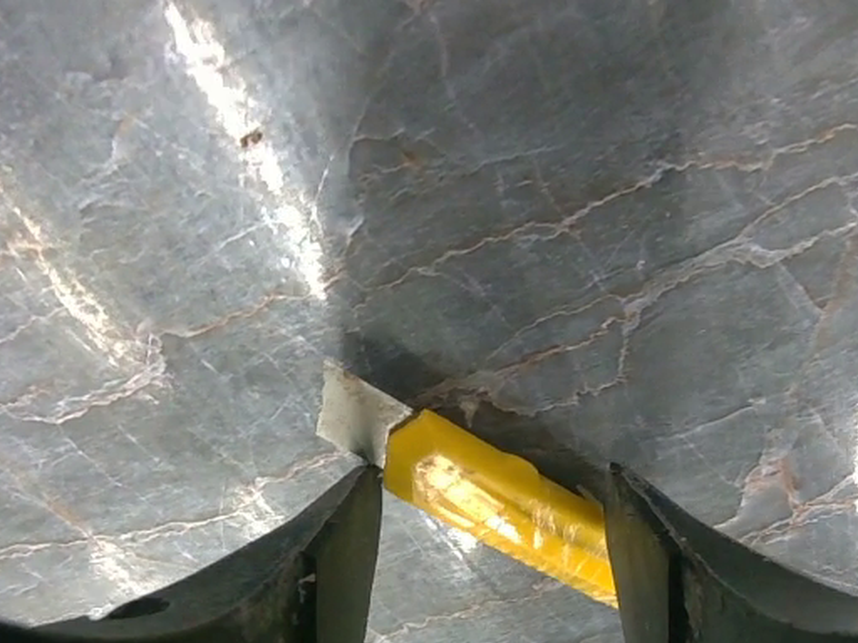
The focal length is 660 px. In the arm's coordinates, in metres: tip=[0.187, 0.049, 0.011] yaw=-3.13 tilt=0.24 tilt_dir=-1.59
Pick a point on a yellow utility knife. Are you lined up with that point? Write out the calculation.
Yellow utility knife: at (443, 469)
Spot straight below the gripper: (491, 482)
Gap right in the image ≈ -0.010 m
Gap up in the image ≈ 0.013 m
Image right, in the arm's axes = (cos(yaw), sin(yaw)) = (cos(-3.13), sin(-3.13)) = (-1.000, -0.012)
Image up, in the arm's axes = (-sin(yaw), cos(yaw)) = (0.012, -1.000)
Move = gap right * image right + gap up * image up = -0.010 * (-1.000, -0.012) + 0.013 * (0.012, -1.000) = (0.010, -0.013) m
Goal = tip + move = (0.187, 0.049) + (0.010, -0.013) = (0.197, 0.036) m
Length of the move = sqrt(0.010^2 + (-0.013)^2) = 0.016 m
Lined up (within 0.02 m)? 0.016 < 0.02, so yes
